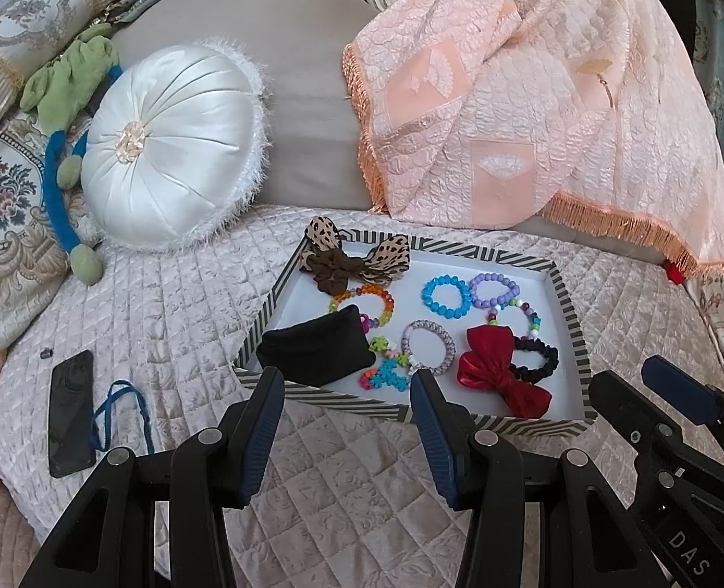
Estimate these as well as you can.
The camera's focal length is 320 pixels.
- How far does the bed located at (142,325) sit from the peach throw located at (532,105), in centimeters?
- roughly 61.9 centimeters
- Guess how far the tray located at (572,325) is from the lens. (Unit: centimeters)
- Somewhere near 30.1 centimeters.
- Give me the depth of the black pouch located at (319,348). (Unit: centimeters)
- Its depth is about 26.9 centimeters.
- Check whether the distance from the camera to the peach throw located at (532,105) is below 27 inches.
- yep
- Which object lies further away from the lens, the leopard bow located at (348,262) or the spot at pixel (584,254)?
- The spot at pixel (584,254) is deeper.
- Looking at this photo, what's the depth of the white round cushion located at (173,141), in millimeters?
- Around 372 millimeters.
